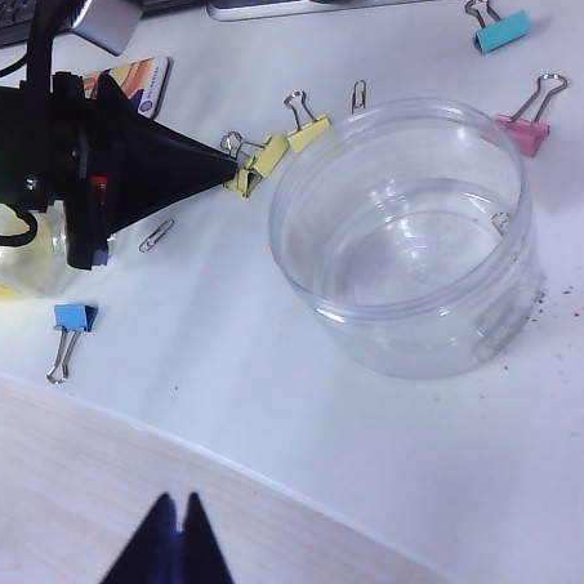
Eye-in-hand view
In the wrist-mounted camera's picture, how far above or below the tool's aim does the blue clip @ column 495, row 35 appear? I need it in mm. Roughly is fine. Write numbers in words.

up twenty-six millimetres

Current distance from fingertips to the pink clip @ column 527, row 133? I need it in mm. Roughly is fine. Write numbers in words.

two hundred fifty-four millimetres

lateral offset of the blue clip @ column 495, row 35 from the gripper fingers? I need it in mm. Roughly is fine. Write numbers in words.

right one hundred thirty-nine millimetres

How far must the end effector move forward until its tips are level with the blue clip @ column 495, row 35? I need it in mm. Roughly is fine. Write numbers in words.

two hundred seventy millimetres

